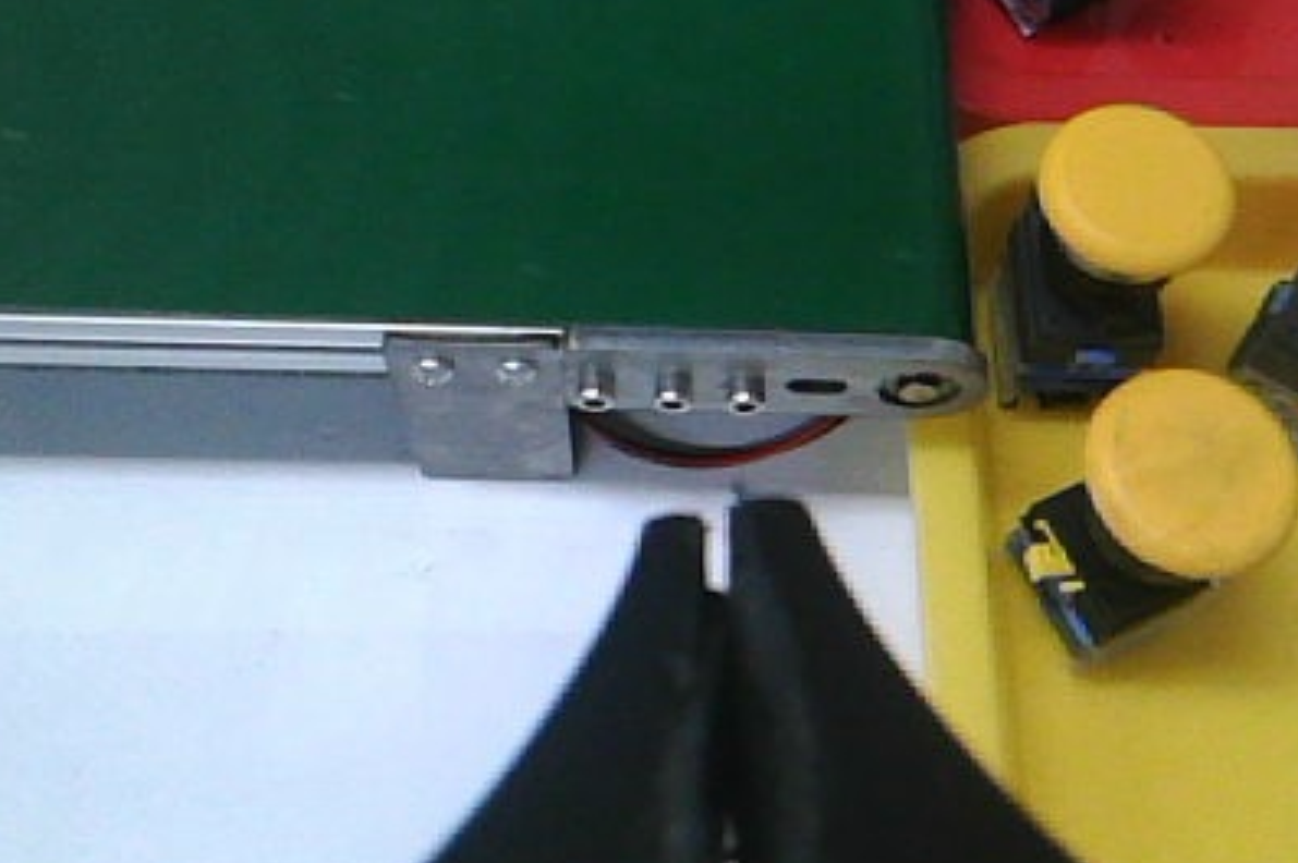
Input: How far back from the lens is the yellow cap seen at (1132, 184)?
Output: I'd estimate 31.1 centimeters.
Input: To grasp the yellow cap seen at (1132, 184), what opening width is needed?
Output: I'd estimate 3.7 centimeters.
